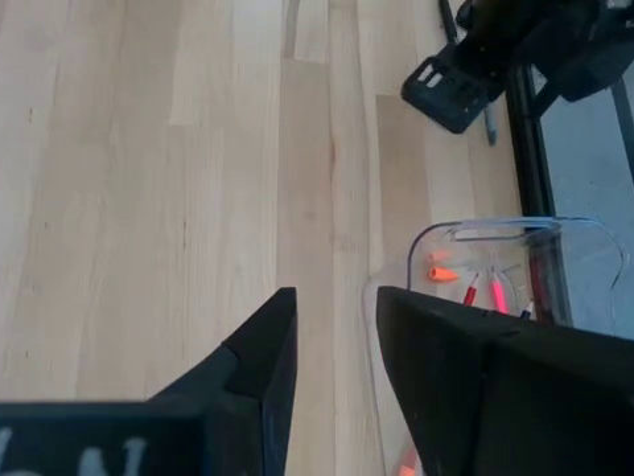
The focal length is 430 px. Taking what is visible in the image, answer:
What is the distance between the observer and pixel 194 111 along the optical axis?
0.369 meters

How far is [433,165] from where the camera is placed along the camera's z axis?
0.417 meters

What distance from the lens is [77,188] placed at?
0.328m

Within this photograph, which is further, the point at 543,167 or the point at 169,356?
the point at 543,167

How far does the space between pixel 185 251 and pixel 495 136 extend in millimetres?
321

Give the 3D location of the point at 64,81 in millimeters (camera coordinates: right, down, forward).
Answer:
(-210, -130, 347)

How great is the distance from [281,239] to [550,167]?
27.6 centimetres

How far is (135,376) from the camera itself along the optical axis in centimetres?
30.7

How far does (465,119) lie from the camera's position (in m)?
0.311

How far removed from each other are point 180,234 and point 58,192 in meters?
0.098

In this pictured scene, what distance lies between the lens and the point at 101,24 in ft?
1.207

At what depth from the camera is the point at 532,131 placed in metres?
0.437

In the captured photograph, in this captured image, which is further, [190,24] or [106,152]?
[190,24]

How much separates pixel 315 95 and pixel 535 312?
28.5cm

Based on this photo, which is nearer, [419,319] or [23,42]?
[419,319]

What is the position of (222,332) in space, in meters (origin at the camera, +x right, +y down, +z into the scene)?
(-0.073, 0.072, 0.330)

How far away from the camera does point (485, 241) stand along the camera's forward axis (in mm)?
409
